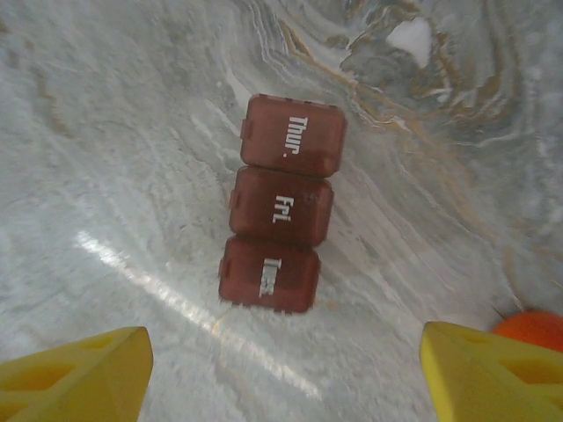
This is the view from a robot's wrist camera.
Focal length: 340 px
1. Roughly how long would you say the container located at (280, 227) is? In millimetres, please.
Roughly 40 millimetres at its longest.
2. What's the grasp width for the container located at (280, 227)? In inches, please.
Roughly 1.1 inches.
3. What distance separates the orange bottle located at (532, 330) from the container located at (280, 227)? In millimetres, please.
Looks like 119 millimetres.
